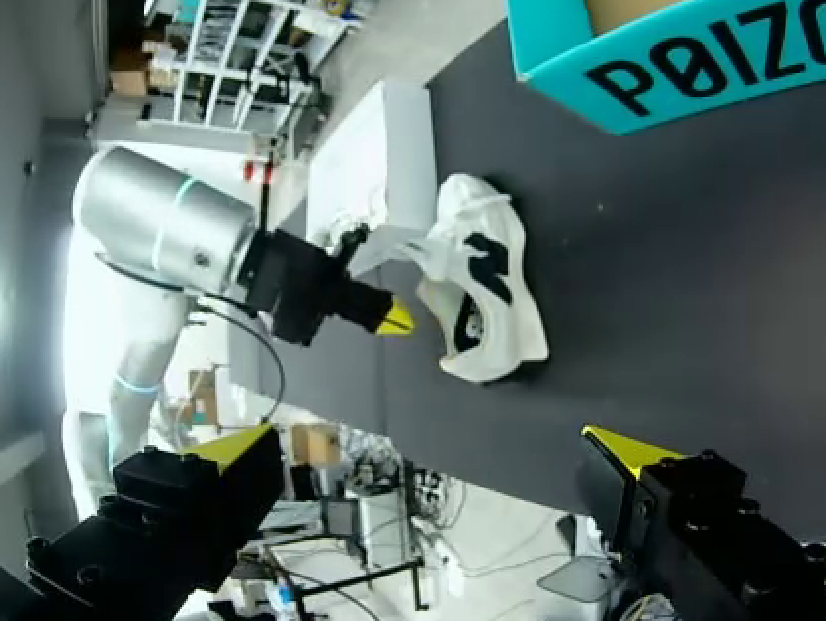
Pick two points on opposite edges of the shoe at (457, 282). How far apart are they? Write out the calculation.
Real size ≈ 13.7 cm
Edge pixels: (417, 296), (523, 261)
Apparent size = √((523 − 417)² + (296 − 261)²) = 112 px
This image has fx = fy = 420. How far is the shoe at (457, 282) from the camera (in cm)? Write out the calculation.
Depth = focal length × real size ÷ apparent size = 420 × 13.7 ÷ 112 = 51.4 cm
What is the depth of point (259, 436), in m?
0.099
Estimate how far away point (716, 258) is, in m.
0.319
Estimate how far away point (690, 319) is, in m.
0.339
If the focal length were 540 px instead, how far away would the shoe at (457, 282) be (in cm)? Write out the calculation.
Depth = focal length × real size ÷ apparent size = 540 × 13.7 ÷ 112 = 66.1 cm
